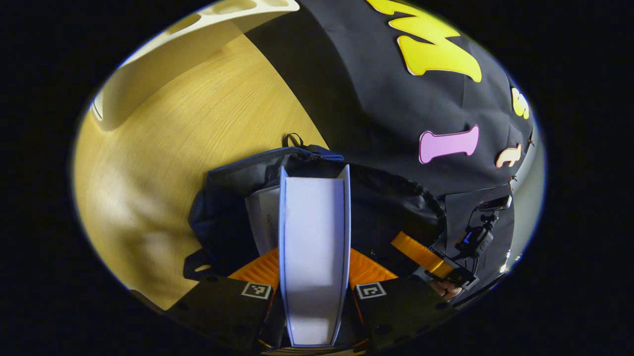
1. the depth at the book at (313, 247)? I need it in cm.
Roughly 9.1 centimetres.
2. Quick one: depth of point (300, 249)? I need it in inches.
Maybe 3.6 inches.
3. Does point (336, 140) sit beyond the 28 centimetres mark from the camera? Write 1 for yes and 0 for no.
1
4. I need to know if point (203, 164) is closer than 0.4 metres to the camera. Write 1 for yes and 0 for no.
1
